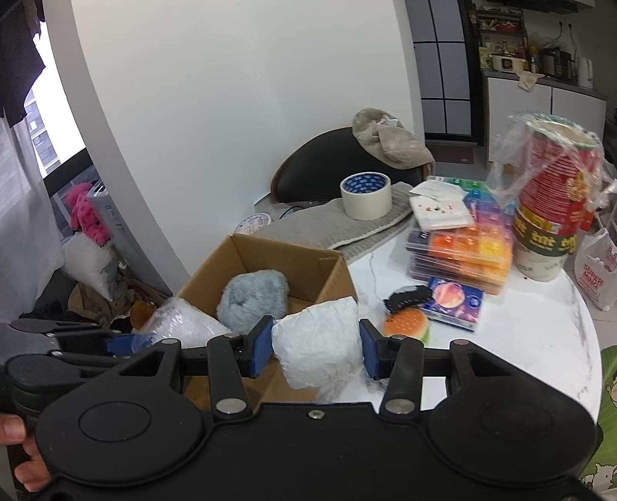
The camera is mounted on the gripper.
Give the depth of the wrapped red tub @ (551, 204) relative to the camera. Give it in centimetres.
23.3

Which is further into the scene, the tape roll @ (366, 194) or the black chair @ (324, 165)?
black chair

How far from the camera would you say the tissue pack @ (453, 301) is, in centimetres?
29.9

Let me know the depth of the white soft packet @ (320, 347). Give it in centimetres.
12.1

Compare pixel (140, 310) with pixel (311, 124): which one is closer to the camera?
pixel (311, 124)

